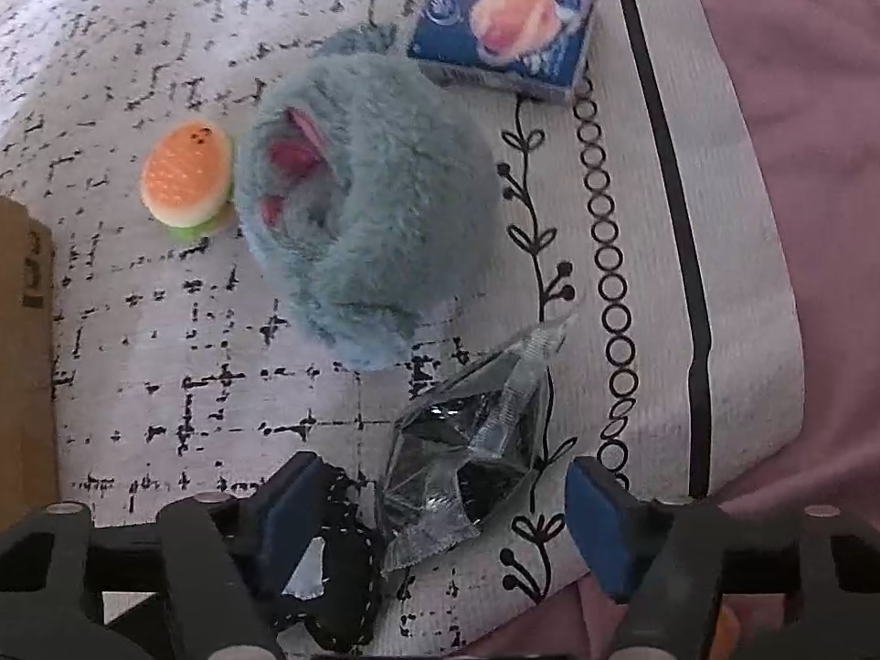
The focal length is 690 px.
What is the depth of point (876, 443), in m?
0.174
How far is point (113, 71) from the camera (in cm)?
37.5
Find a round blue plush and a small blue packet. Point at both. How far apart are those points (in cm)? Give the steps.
Round blue plush: pixel (376, 239), depth ~ 20.1 cm
Small blue packet: pixel (497, 32), depth ~ 26.2 cm
Gap across the image ~ 10.0 cm
Depth gap = 26.2 - 20.1 = 6.1 cm
Straight-line distance = sqrt(gap across the image**2 + depth gap**2) = sqrt(10.0**2 + 6.1**2) = 11.7 cm
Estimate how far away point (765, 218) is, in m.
0.216
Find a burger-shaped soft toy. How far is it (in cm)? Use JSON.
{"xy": [187, 172], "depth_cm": 27.2}
